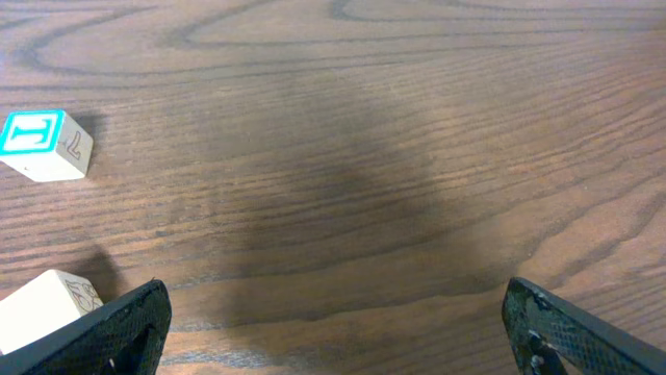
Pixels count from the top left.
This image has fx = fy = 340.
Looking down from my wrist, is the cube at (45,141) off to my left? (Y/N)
Y
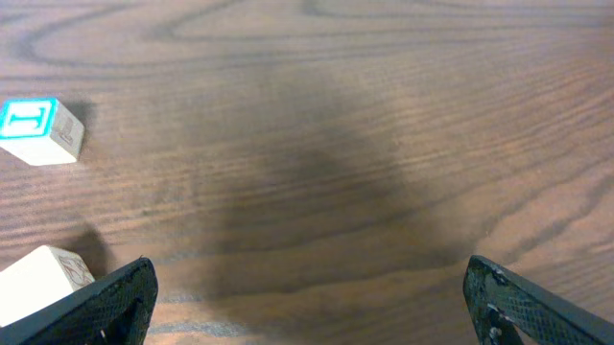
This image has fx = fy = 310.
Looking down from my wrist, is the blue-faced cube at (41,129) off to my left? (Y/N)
Y
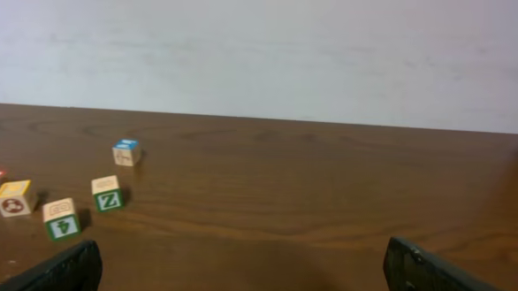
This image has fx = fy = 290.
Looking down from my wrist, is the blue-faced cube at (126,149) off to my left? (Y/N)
Y
